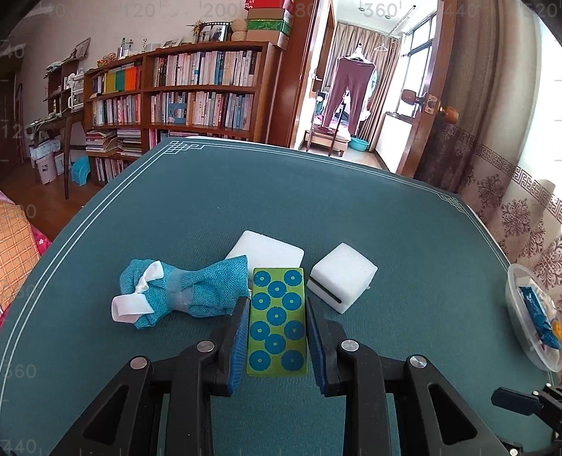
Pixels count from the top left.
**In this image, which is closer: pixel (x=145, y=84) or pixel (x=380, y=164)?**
Pixel (x=145, y=84).

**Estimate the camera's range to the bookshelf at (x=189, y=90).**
About 43.4 inches.

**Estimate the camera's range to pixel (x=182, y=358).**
About 2.6 inches.

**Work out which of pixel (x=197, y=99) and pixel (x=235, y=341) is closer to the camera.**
Pixel (x=235, y=341).

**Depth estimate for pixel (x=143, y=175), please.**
About 12.7 inches.

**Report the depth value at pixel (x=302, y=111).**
About 55.0 inches.

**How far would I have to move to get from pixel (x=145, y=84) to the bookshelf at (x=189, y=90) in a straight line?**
About 14.2 inches.

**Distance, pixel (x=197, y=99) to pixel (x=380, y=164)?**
About 122.7 inches.

